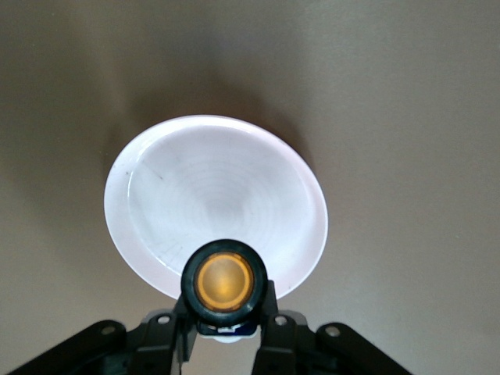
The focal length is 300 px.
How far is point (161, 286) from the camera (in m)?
0.278
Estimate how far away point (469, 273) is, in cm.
26.7
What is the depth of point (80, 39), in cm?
21.0
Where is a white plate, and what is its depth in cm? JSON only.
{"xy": [198, 180], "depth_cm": 24.4}
